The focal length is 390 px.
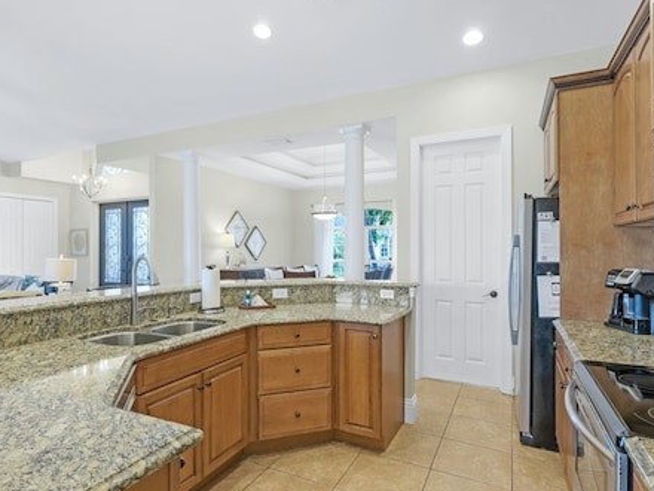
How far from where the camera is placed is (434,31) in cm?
309

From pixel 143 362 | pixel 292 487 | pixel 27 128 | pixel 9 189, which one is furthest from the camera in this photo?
pixel 9 189

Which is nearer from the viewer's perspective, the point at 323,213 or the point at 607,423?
the point at 607,423

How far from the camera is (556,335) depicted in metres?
2.47

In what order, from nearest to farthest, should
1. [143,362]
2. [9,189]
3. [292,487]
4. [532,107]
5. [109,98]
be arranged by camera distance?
[143,362] → [292,487] → [532,107] → [109,98] → [9,189]

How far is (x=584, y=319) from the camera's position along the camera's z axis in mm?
2482

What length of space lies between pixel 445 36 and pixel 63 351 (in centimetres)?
330

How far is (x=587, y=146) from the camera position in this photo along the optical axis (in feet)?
7.96

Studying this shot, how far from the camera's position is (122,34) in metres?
3.31

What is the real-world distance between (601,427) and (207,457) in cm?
180

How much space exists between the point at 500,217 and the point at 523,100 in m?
1.01

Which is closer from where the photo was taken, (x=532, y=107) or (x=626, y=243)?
(x=626, y=243)

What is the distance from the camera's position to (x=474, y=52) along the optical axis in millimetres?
3301

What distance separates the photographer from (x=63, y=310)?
1976mm

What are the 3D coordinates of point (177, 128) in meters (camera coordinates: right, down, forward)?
(-1.98, -1.54, 5.12)

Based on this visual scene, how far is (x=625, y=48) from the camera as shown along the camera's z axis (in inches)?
82.7

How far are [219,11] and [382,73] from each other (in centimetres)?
149

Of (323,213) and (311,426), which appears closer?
(311,426)

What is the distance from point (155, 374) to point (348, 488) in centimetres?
124

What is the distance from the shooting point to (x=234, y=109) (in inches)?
176

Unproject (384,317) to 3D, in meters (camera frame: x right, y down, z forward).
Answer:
(0.37, 0.47, 2.58)

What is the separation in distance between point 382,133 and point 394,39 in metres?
1.24

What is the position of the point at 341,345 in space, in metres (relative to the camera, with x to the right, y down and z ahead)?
(0.09, 0.66, 2.60)
